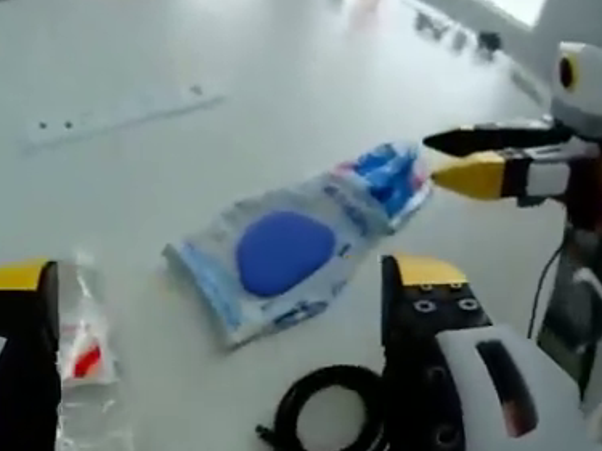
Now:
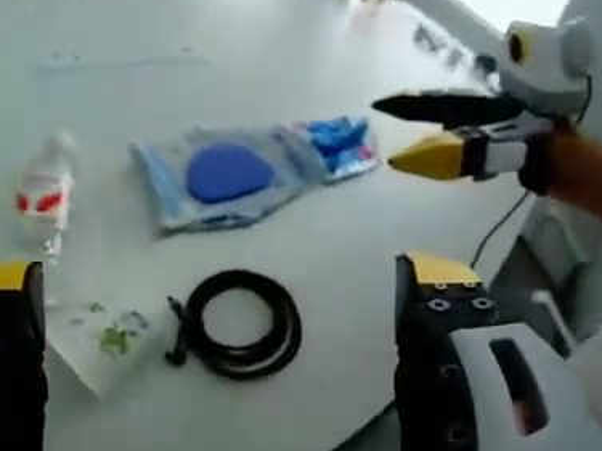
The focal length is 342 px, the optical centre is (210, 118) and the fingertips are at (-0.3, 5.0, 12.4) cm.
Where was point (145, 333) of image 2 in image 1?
out of view
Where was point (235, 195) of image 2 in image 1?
[298, 278]
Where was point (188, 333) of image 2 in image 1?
out of view
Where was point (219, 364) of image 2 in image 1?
out of view
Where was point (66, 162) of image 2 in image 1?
[91, 301]
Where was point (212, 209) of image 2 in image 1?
[278, 304]
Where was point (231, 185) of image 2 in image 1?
[292, 266]
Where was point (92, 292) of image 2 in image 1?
out of view
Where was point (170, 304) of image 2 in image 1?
[261, 434]
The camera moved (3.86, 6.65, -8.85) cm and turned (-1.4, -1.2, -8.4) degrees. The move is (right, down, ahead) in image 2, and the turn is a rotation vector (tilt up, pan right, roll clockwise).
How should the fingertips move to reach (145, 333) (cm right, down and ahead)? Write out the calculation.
Match in image 1: out of view, so can't triangulate
Estimated depth ≈ 20.6 cm
Right of the camera ≈ -4.6 cm
Down from the camera ≈ 15.4 cm
Offset = (right, down, depth) − fingertips = (-4.6, 15.4, 20.6) − (-0.3, 5.0, 12.4) = (-4.3, 10.4, 8.2) cm
Would closing now pinch that exact spot? no
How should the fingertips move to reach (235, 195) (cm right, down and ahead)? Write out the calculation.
Match in image 1: (298, 278)
Lens distortion: too large to triangulate
Estimated depth ≈ 37.4 cm
Right of the camera ≈ 2.8 cm
Down from the camera ≈ 8.6 cm
Offset = (right, down, depth) − fingertips = (2.8, 8.6, 37.4) − (-0.3, 5.0, 12.4) = (3.1, 3.6, 25.0) cm
Would closing now pinch that exact spot? no
